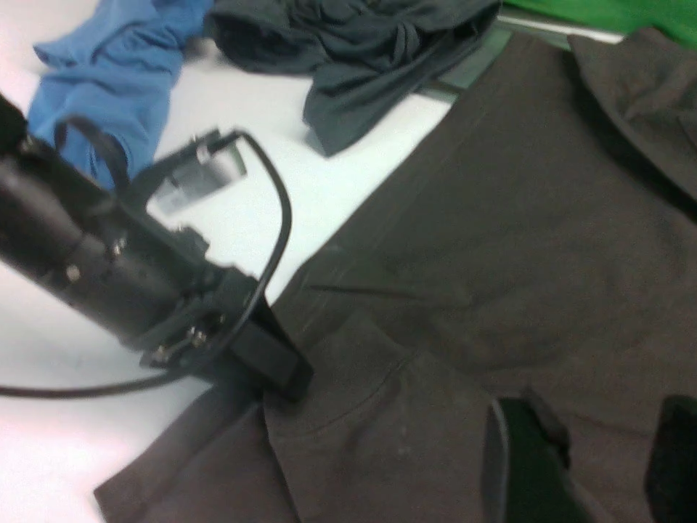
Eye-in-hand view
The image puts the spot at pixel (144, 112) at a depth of 23.0 in.
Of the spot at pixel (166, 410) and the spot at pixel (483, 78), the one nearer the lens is the spot at pixel (166, 410).
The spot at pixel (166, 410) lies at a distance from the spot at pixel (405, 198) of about 8.8 in.
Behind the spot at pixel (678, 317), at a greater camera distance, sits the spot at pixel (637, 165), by 2.9 in.
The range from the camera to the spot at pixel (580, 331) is 15.4 in.
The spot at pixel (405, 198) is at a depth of 19.3 in.
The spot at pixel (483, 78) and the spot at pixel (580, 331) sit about 9.9 in from each other.
